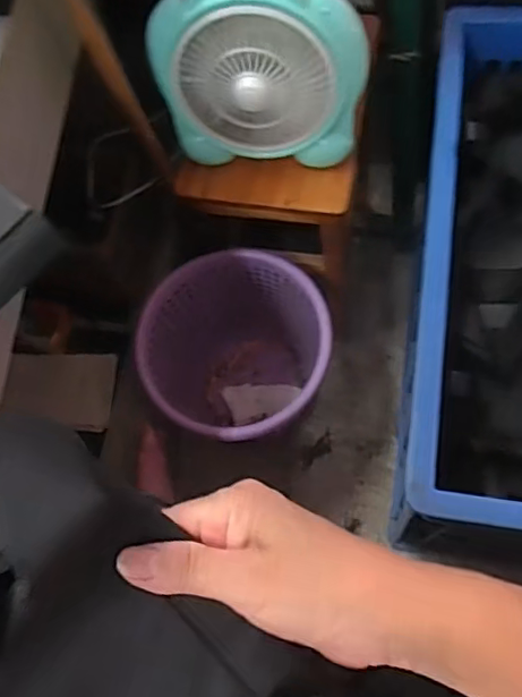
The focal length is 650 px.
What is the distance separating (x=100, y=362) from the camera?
101.1 centimetres

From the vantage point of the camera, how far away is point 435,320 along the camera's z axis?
676 mm

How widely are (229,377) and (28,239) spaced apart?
2.305 feet

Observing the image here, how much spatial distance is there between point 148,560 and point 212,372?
33.63 inches

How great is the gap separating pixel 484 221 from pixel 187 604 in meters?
0.602

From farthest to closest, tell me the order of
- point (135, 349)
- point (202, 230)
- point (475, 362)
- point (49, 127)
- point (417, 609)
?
point (202, 230) → point (135, 349) → point (475, 362) → point (49, 127) → point (417, 609)

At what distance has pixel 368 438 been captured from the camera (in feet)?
3.699

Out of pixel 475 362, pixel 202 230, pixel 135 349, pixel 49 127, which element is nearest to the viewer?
pixel 49 127

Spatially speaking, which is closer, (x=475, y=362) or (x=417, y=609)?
(x=417, y=609)

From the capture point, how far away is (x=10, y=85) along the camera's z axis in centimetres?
56.8

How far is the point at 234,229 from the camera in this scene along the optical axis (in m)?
1.094

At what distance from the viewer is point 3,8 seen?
0.554m

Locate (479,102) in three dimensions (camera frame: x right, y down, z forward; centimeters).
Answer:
(28.5, -32.0, 85.5)

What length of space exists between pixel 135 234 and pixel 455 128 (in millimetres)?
472

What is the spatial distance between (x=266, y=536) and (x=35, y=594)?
0.100 metres

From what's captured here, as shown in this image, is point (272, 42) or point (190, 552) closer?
point (190, 552)

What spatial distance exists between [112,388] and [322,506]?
40.1cm

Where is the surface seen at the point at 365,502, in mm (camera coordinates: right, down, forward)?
(172, 254, 1083)

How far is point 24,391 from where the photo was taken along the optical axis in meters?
1.008

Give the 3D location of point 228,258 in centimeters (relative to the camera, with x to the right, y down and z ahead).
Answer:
(-5.0, -13.6, 98.7)

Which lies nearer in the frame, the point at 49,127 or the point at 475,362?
the point at 49,127

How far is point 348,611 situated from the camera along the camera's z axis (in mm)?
273

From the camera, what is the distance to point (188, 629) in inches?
11.87
